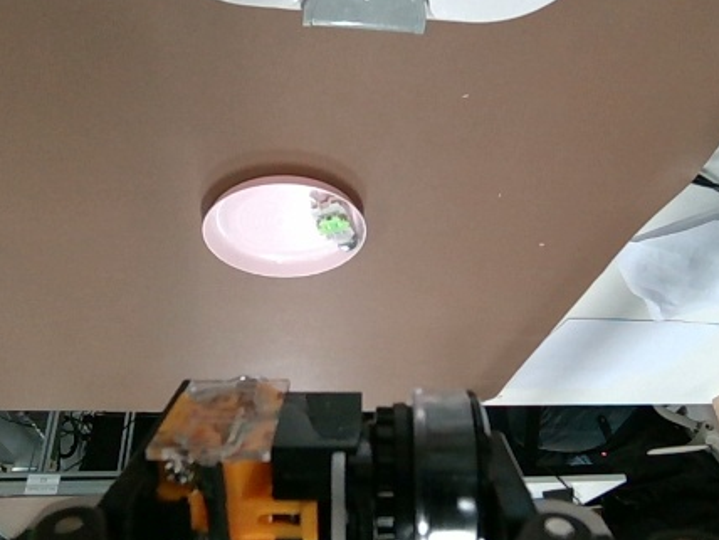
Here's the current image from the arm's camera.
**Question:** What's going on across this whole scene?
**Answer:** A brown tabletop fills most of the view, with a round pink dish on it holding a small, shiny, crumpled item with a bright green patch. Black and orange gripper parts reach in from the bottom, and part of a white object with grey tape on it shows at the top. Beyond the table there are white surfaces on the right and a cluttered background with cables and metal framing below.

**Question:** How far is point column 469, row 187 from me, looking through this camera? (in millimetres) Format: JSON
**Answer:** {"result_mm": 711}

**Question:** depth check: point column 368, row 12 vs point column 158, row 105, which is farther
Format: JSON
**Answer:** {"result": "point column 158, row 105"}

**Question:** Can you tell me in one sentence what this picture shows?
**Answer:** A robot's gripper is in front of a brown tabletop where a shallow pink dish holds a small crumpled clear and green item.

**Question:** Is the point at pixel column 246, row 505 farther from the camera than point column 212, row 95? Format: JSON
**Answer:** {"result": false}

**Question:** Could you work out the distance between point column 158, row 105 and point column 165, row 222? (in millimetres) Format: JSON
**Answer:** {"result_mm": 187}

